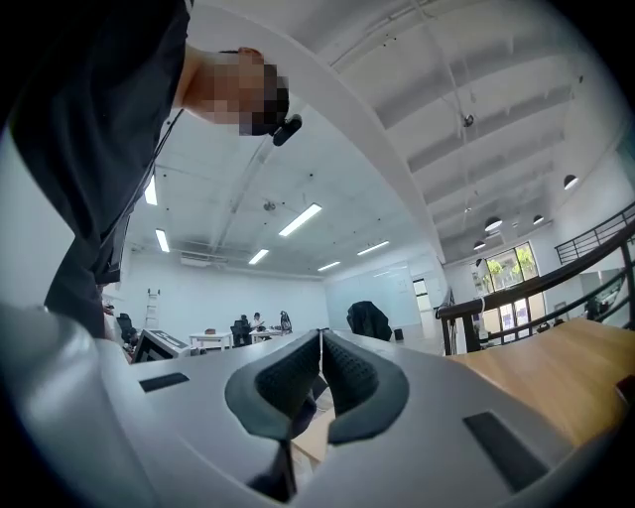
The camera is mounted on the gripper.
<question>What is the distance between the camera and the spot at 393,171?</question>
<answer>1.131 meters</answer>
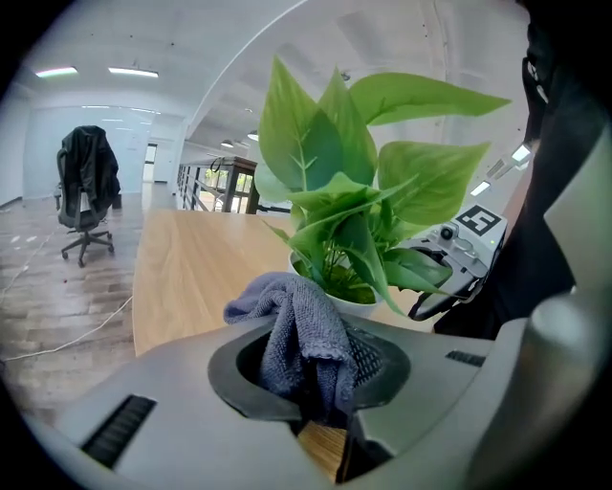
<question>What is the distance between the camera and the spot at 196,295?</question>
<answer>0.172 meters</answer>
